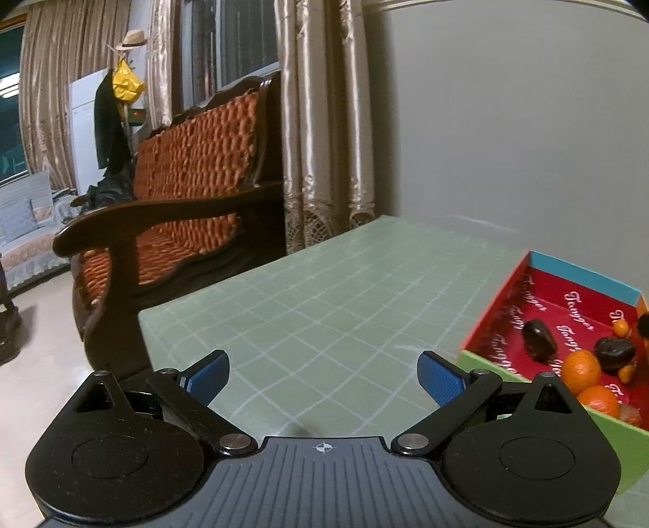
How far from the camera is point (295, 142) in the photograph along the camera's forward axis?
0.654 metres

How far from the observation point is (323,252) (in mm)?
482

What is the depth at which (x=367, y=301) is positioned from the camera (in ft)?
1.128

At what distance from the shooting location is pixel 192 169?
3.444 ft

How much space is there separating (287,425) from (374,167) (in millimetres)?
685

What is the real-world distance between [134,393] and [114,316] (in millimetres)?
627

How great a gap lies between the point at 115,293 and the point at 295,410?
1.840ft

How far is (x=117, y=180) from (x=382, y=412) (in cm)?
223.7

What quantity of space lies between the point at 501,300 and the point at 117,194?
2.073 meters

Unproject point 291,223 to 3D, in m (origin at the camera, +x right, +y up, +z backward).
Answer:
(-0.080, 0.140, -0.732)

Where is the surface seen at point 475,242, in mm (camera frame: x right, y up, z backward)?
(282, 72, -517)

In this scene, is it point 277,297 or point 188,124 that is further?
point 188,124

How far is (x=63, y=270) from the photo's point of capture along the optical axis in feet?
6.171

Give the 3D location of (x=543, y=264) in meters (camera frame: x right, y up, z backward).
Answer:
(0.274, 0.021, -0.307)

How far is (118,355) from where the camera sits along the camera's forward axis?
0.570 metres

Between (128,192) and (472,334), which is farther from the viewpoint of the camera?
(128,192)

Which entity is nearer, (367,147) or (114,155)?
(367,147)

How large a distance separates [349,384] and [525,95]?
0.609 metres

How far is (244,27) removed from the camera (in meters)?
1.134

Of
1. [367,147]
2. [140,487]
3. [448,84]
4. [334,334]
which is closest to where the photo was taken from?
[140,487]

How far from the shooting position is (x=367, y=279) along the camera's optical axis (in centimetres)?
39.6

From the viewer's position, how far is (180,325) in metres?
0.307

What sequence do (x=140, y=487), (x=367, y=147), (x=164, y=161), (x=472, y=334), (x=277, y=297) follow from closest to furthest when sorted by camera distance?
1. (x=140, y=487)
2. (x=472, y=334)
3. (x=277, y=297)
4. (x=367, y=147)
5. (x=164, y=161)
